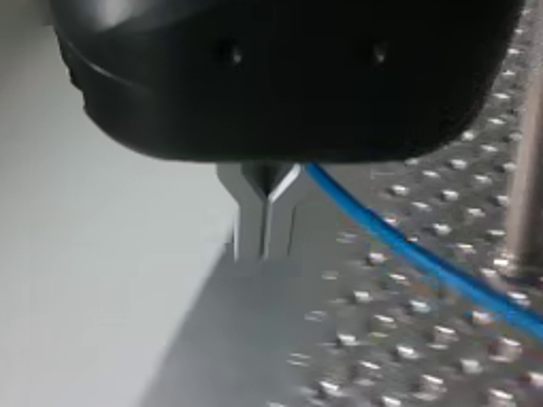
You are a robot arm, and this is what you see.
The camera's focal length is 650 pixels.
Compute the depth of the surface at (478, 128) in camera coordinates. 30.3 cm
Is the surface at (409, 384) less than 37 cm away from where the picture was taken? Yes
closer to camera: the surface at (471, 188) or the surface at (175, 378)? The surface at (175, 378)
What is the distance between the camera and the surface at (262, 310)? 24.5 cm
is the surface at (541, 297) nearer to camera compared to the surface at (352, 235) Yes
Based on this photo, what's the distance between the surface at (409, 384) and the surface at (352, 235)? 7.1 cm
